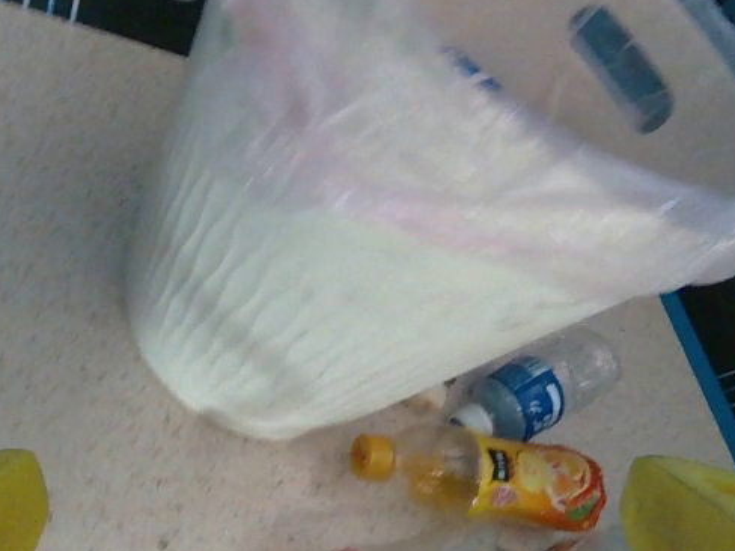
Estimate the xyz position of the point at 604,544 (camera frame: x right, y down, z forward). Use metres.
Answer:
(0.173, 0.197, 0.442)

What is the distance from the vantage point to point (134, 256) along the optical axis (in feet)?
1.173

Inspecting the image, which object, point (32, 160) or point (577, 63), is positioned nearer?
point (577, 63)

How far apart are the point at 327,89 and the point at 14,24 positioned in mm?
437

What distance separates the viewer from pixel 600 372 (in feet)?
1.680

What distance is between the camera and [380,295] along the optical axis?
227 mm

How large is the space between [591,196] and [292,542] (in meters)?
0.306

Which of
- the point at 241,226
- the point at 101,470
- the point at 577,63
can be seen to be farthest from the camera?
the point at 577,63

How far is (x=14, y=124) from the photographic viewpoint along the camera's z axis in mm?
408

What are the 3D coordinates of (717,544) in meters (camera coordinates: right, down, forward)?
(0.043, 0.033, 0.076)

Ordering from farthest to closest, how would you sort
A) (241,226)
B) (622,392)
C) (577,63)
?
(622,392)
(577,63)
(241,226)

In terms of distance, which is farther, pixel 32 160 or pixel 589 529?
pixel 589 529

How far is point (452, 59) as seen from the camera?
5.99 inches

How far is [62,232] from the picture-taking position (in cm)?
38.9

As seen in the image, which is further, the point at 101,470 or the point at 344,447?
the point at 344,447

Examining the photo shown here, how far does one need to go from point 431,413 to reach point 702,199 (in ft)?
1.113

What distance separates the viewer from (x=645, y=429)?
633 millimetres

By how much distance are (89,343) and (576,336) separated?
40.0 cm

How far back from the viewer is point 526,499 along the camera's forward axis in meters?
0.426

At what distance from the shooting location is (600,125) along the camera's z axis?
36.4 centimetres

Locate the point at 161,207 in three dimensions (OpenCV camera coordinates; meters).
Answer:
(-0.107, -0.036, 0.298)

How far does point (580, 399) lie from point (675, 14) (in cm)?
30.3

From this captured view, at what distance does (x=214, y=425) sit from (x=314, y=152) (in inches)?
10.87
